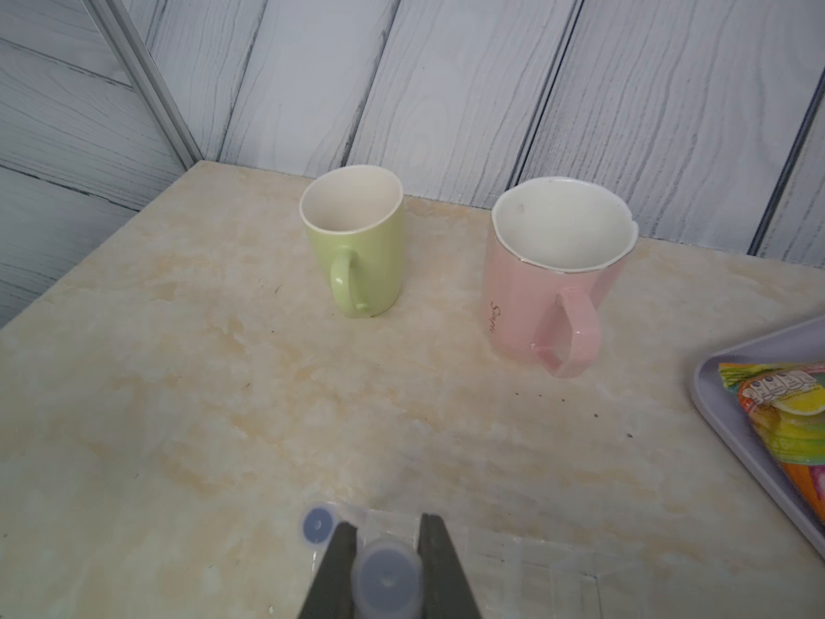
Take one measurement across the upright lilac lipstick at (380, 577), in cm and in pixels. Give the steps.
Actual size ≈ 1.5 cm
Edge pixels: (351, 577), (423, 577)
Apparent size = 423 - 351 = 72 px
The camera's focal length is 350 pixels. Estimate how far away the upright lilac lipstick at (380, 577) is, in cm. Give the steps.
Depth = focal length * actual size / apparent size = 350 * 1.5 / 72 = 7.3 cm
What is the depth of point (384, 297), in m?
0.31
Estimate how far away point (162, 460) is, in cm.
27.4
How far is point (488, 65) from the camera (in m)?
0.32
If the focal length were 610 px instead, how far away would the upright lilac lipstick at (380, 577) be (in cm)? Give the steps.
Depth = focal length * actual size / apparent size = 610 * 1.5 / 72 = 12.7 cm
